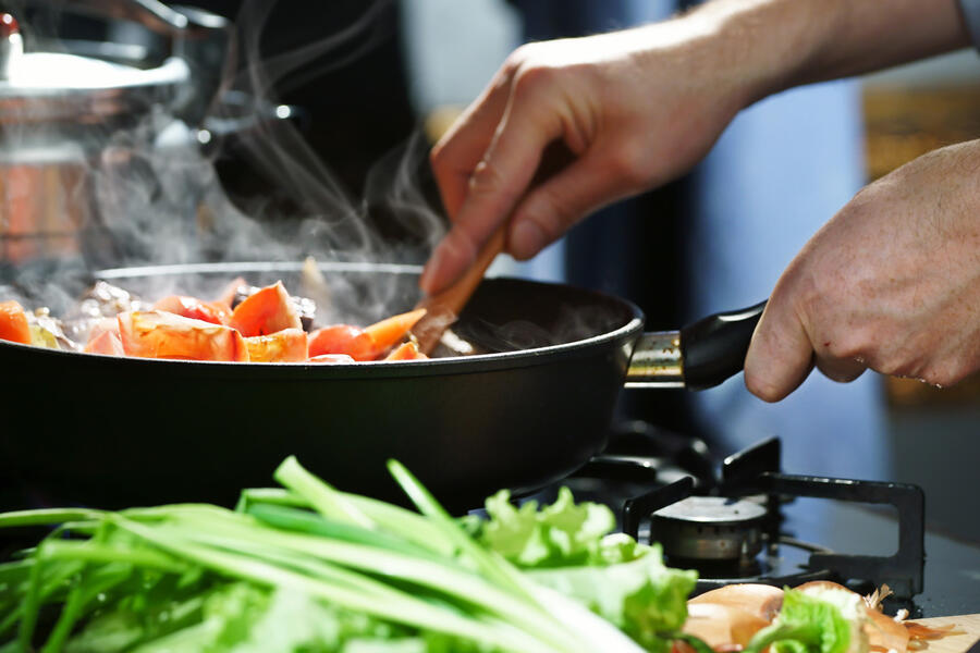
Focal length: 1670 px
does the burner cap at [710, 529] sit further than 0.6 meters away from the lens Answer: Yes.
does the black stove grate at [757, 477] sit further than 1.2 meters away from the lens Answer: No.
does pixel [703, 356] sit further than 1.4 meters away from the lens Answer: No.
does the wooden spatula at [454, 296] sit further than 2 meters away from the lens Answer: No.
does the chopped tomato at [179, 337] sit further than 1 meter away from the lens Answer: No.
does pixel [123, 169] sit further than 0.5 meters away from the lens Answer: Yes.
